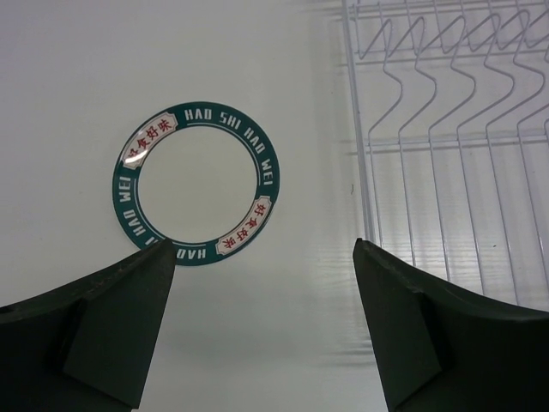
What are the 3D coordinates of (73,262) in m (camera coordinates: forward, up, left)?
(0.360, -0.060, 0.221)

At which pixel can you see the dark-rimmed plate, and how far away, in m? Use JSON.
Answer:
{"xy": [196, 183], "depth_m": 0.370}

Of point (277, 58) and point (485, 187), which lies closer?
point (485, 187)

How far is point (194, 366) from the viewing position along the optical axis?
33.1cm

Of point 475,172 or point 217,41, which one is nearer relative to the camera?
point 475,172

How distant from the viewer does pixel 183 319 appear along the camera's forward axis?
0.34 m

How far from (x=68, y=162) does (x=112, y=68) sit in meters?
0.13

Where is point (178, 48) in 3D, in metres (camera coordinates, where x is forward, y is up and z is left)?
(0.409, 0.193, 0.121)

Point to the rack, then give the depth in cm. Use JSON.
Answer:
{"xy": [446, 147], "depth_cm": 36.4}

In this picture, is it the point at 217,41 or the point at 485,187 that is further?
the point at 217,41

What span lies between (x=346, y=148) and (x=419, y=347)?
0.30 m

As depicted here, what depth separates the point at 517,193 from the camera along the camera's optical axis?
349 mm

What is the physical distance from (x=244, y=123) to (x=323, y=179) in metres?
0.11

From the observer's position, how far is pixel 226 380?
1.073 feet

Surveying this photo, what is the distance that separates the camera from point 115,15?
0.42 m

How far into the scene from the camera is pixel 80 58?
1.360ft

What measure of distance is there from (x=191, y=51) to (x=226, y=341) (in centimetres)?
33.6

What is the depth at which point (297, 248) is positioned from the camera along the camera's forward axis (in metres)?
0.35

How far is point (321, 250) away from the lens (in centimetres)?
34.8
